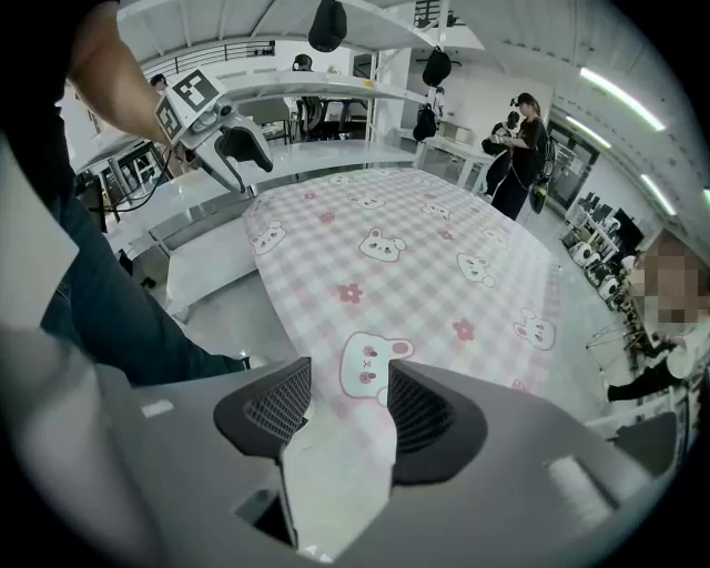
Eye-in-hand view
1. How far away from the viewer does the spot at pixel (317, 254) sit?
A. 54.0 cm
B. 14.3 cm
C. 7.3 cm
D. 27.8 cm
D
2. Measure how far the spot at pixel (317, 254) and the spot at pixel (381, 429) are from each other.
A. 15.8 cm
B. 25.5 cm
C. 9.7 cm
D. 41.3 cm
B
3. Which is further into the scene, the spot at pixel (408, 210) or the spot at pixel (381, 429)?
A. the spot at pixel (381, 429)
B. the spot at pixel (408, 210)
B
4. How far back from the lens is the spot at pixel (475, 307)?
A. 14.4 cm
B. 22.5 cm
B
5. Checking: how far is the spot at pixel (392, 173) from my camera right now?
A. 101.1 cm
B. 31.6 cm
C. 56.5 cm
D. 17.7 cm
C
